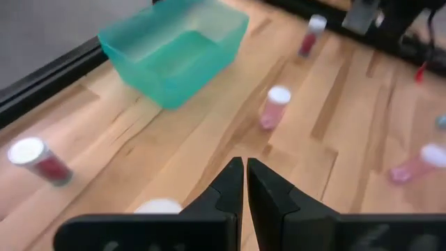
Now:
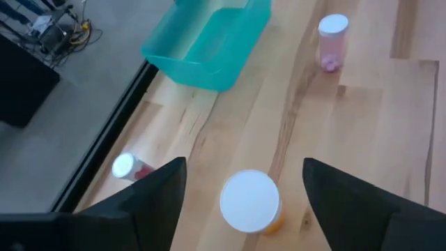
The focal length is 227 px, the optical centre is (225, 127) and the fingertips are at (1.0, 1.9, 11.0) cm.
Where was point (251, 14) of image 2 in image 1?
[220, 52]
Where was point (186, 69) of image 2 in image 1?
[138, 73]
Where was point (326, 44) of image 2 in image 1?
[269, 108]
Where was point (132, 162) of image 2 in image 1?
[39, 152]
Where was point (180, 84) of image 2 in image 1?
[127, 84]
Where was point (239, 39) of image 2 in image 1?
[200, 70]
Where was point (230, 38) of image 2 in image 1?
[192, 67]
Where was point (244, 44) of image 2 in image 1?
[202, 76]
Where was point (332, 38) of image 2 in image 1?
[275, 105]
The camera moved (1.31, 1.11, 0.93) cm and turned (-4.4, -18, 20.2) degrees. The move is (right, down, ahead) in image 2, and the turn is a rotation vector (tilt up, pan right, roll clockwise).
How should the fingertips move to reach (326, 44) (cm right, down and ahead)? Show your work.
Match in image 1: (269, 108)
Lens distortion: small
Without the rotation = (269, 108) rotated by (4.4, 18, -20.2) degrees = (336, 58)
Parallax in y = 58 - 44 = 14 px
Pixels from centre = 58 - 127 = -69 px
Depth = (focal length × move down - pixels from centre × move ahead) / parallax = (227 × 1.11 - (-69) × 0.93) / 14 = (251.97 - (-64.17)) / 14 = 316.14 / 14 = 22.6 cm
Right of the camera = (x - centre x) × depth / focal length = (326 - 225) × 22.6 / 227 = 10.1 cm
Down from the camera = (y - centre y) × depth / focal length = (44 - 127) × 22.6 / 227 = -8.3 cm
Offset = (right, down, depth) - fingertips = (10.1, -8.3, 22.6) - (1.0, 1.9, 11.0) = (9.1, -10.2, 11.6) cm
Between the fingers? no
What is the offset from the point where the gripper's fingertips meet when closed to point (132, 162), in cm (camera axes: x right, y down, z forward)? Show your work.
Match in image 1: (39, 152)
Lens distortion: small, but the parallax is too slight for a reliable depth
Estimated depth ≈ 22.3 cm
Right of the camera = (x - centre x) × depth / focal length = (132 - 225) × 22.3 / 227 = -9.1 cm
Down from the camera = (y - centre y) × depth / focal length = (162 - 127) × 22.3 / 227 = 3.4 cm
Offset = (right, down, depth) - fingertips = (-9.1, 3.4, 22.3) - (1.0, 1.9, 11.0) = (-10.1, 1.5, 11.3) cm
Between the fingers? no
